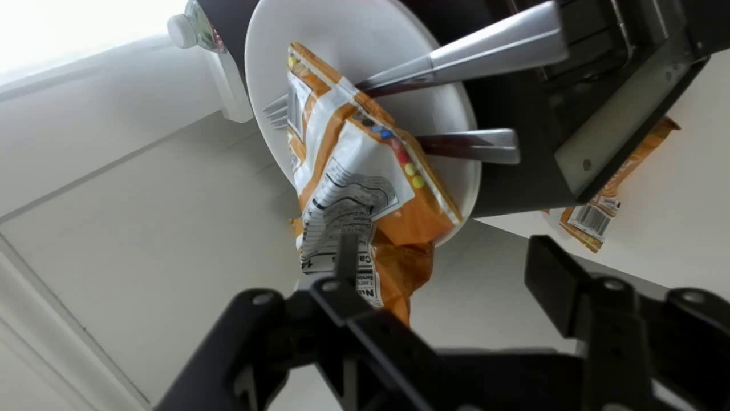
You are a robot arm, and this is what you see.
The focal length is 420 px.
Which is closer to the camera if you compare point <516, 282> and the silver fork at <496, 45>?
The silver fork at <496, 45>
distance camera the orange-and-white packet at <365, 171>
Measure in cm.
About 20.1 cm
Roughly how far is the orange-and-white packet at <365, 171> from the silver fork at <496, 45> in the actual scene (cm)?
About 7.9 cm
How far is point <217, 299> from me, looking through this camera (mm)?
About 877 mm
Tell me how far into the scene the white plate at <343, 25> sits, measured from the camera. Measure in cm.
About 20.5 cm
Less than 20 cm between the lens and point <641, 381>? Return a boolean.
True
